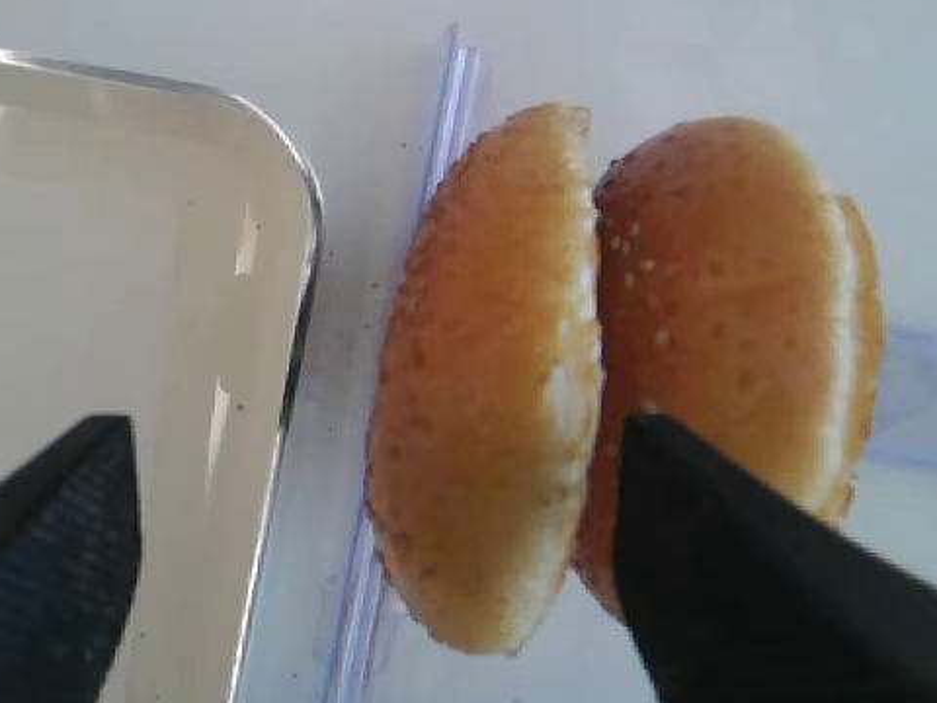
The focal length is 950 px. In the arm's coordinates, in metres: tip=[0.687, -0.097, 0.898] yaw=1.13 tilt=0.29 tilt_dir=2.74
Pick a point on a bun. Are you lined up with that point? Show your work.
Bun: at (488, 372)
Spot straight below the gripper: (377, 434)
Offset right in the picture ≈ 0.015 m
Offset up in the picture ≈ 0.013 m
Picture right, in the arm's axes = (cos(yaw), sin(yaw)) = (cos(1.13), sin(1.13)) = (0.427, 0.904)
Picture up, in the arm's axes = (-sin(yaw), cos(yaw)) = (-0.904, 0.427)
Move = offset right × picture right + offset up × picture up = 0.015 × (0.427, 0.904) + 0.013 × (-0.904, 0.427) = (-0.005, 0.019) m
Goal = tip + move = (0.687, -0.097) + (-0.005, 0.019) = (0.682, -0.078) m
Distance to move = √((-0.005)² + 0.019²) = 0.01965 m
Lined up (within 0.02 m)? 0.01965 < 0.02, so yes
